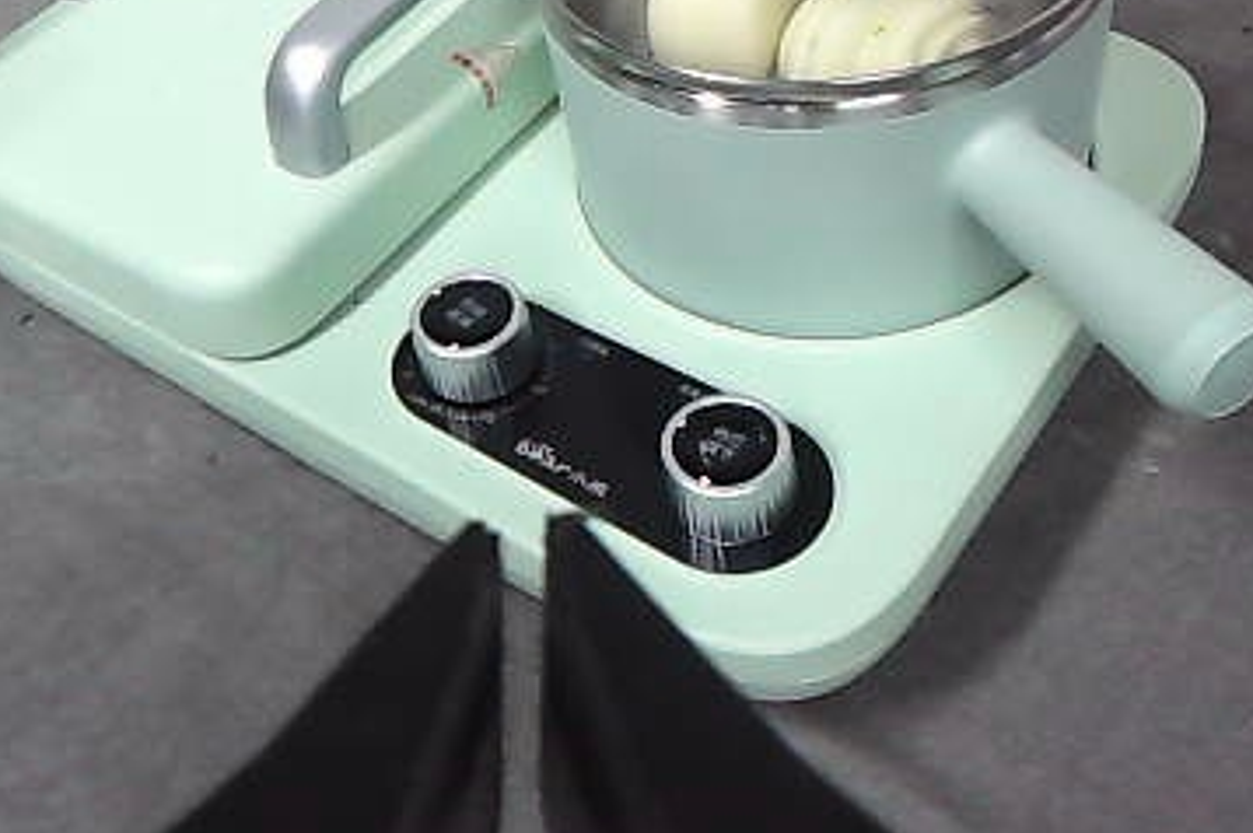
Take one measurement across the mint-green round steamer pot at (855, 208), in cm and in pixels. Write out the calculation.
Actual size ≈ 14.6 cm
Edges: (598, 230), (1104, 44)
Size in the image = √((1104 − 598)² + (230 − 44)²) = 539 px
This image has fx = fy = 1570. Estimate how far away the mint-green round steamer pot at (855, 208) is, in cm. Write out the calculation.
Depth = focal length × actual size / size in the image = 1570 × 14.6 / 539 = 42.5 cm
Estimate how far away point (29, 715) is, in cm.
45.3
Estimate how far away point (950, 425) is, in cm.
40.8
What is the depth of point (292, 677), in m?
0.447
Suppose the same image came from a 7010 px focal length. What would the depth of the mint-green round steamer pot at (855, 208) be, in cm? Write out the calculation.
Depth = focal length × actual size / size in the image = 7010 × 14.6 / 539 = 189.9 cm
